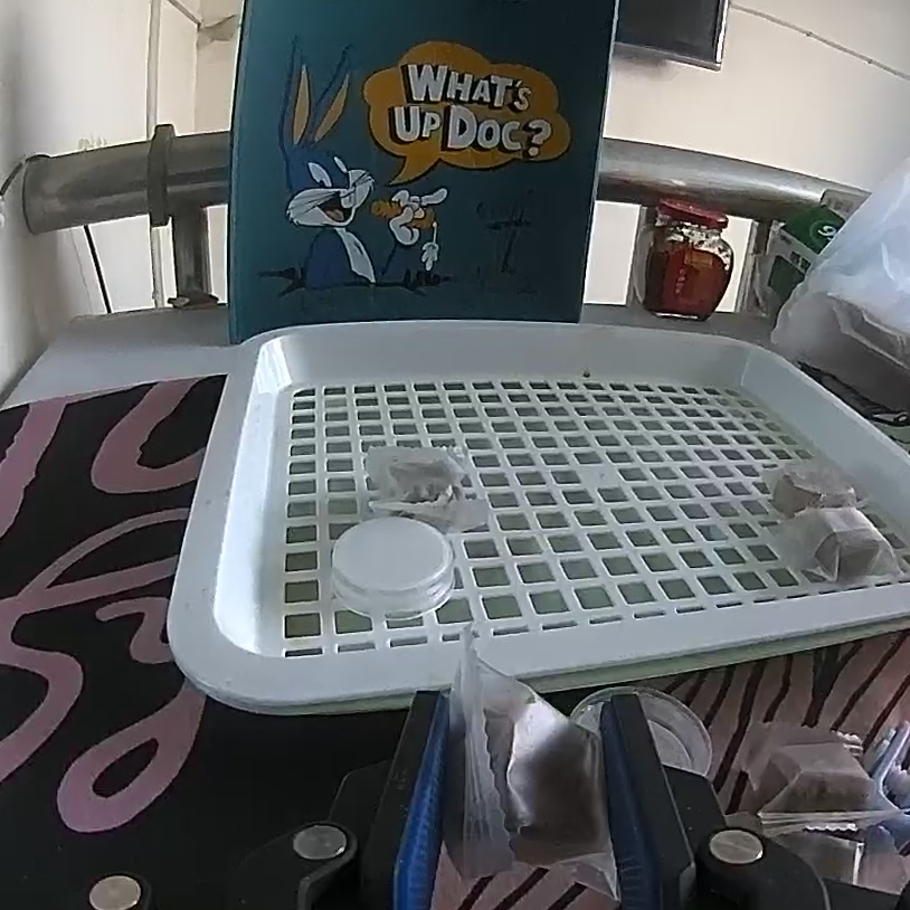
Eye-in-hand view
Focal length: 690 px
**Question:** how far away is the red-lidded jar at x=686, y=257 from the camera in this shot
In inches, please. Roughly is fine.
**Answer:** Estimated at 21 inches.

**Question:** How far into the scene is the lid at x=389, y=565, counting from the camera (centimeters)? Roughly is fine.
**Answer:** Looks like 21 centimeters.

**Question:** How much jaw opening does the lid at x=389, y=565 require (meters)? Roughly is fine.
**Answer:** My estimate is 0.04 meters.

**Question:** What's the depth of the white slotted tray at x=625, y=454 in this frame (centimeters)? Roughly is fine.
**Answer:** The depth is 31 centimeters.

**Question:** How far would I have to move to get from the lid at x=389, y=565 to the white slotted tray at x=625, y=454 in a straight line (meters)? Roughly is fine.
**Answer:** Around 0.14 meters, point to point.

